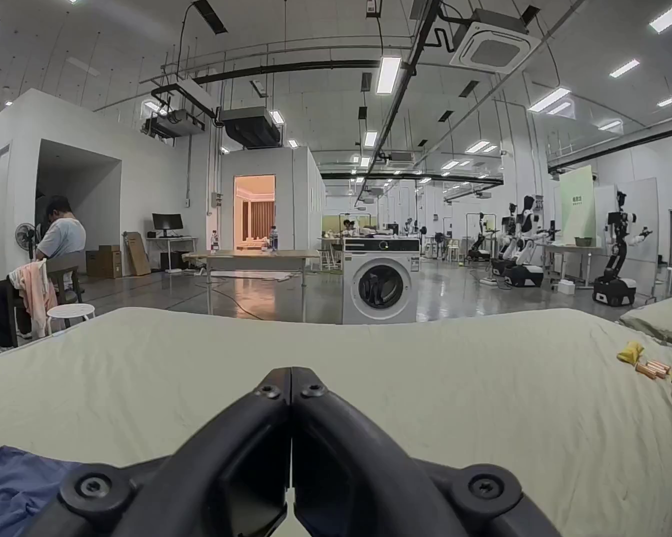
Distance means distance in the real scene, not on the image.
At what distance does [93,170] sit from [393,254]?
5912 millimetres

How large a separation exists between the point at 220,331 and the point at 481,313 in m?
2.984

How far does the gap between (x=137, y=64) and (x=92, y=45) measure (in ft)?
4.351

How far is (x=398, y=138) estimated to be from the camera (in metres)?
8.656

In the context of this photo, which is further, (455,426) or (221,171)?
(221,171)

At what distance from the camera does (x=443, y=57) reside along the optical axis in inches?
207.21

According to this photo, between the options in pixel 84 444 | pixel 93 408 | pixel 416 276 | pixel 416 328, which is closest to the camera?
pixel 84 444

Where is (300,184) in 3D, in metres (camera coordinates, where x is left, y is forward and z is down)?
(0.843, 6.772, -2.081)

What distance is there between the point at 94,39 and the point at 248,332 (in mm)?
7291

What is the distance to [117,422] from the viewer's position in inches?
12.69

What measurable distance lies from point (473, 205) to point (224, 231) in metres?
7.169

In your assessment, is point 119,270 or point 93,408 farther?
point 119,270

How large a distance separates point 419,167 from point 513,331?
8.603 metres

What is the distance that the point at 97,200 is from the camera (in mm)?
4136

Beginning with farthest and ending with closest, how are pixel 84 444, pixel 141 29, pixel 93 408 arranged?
pixel 141 29 → pixel 93 408 → pixel 84 444

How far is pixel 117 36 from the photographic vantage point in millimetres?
3300

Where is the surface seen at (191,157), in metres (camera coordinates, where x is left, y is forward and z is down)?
(3.483, 5.928, -2.730)

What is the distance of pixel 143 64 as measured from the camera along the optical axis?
4.517 meters

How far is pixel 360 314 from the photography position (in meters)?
2.142

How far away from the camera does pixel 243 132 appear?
18.050 feet

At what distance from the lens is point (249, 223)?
7.194 m

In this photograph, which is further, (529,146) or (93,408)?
(529,146)

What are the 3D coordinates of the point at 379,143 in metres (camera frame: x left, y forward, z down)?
(-1.311, 7.481, -3.484)
